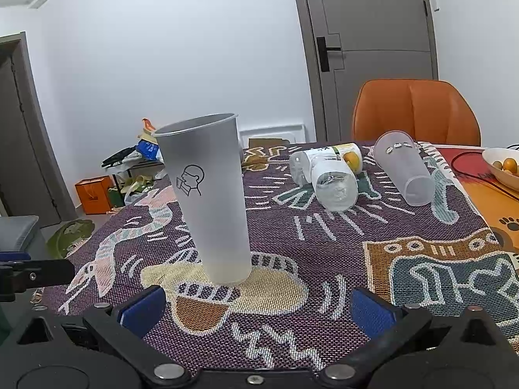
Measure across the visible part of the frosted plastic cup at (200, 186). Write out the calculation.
True size ≈ 18.3 cm
Edges: (194, 118), (210, 279)
Size in the image = √((210 − 194)² + (279 − 118)²) = 162 px
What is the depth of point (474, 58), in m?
0.944
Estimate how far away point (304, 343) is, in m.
0.244
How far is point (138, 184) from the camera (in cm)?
207.3
